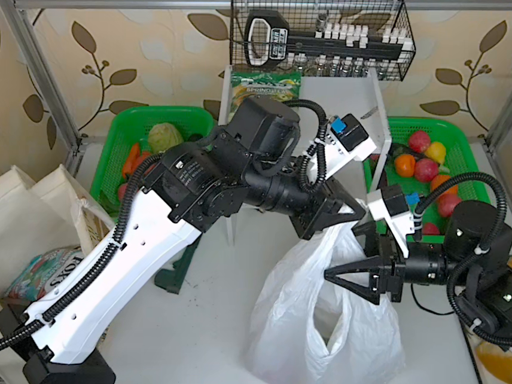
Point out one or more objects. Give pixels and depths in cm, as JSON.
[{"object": "pink red peach", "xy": [427, 170], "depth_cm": 108.2}, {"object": "small orange persimmon", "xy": [405, 164], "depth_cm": 110.3}]
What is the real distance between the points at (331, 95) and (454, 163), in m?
0.469
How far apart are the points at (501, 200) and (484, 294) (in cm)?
14.1
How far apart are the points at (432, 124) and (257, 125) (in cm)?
84.4
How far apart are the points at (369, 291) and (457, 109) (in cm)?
80.3
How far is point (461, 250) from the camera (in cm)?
53.5
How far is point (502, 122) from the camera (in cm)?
118.5
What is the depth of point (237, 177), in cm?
46.3
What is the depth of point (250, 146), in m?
0.453
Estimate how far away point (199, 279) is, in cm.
96.5
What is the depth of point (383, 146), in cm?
74.4
